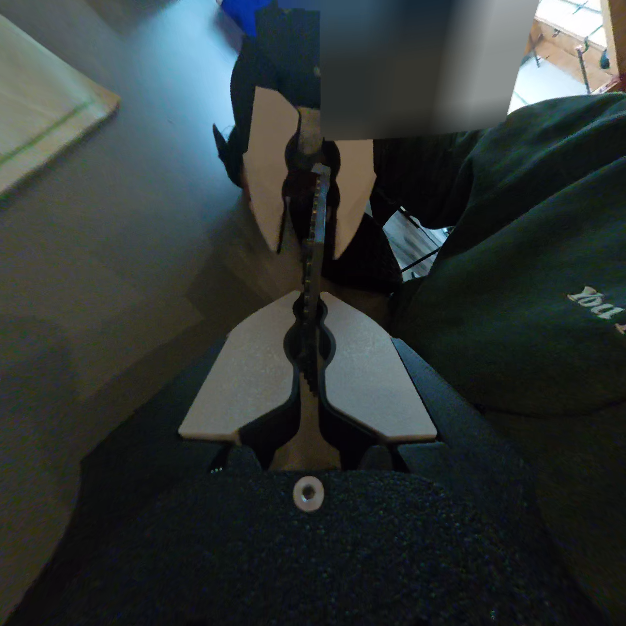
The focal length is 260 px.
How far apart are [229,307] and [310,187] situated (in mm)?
118

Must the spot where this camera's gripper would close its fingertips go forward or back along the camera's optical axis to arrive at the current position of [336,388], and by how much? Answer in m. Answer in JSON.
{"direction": "back", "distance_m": 0.068}

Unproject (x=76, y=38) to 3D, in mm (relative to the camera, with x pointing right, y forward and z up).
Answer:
(-171, 190, 199)

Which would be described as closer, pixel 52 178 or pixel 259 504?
pixel 259 504

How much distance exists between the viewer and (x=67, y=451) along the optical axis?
10.3cm

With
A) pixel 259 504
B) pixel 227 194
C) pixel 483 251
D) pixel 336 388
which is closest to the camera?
pixel 259 504

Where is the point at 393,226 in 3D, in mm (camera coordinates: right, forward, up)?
(884, 2876, 951)

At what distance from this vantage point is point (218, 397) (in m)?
0.07

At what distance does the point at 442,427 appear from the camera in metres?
0.07

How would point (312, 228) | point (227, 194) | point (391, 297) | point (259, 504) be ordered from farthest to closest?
point (391, 297) → point (227, 194) → point (312, 228) → point (259, 504)

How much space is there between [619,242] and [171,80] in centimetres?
39.8

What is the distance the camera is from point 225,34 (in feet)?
1.20

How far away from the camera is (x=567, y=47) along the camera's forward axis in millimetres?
4301

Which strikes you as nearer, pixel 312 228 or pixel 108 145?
pixel 312 228

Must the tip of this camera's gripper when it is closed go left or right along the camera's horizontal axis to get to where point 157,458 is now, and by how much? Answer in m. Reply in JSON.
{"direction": "left", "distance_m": 0.033}

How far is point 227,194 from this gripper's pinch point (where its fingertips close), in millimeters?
145

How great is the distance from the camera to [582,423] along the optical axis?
6.44 inches

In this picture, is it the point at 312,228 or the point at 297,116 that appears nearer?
the point at 312,228

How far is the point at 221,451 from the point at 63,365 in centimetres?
10.1

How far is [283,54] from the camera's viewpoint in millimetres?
150

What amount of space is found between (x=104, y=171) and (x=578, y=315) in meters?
0.33

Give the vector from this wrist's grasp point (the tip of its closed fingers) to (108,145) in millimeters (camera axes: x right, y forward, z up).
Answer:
(-132, 28, 101)

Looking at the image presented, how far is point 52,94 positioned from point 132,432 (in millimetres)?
219

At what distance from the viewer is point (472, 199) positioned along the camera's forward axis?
31.4cm

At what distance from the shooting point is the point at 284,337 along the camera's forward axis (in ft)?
0.31

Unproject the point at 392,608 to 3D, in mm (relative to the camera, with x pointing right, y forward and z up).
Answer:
(11, 37, -42)

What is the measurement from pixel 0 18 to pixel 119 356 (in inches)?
8.60
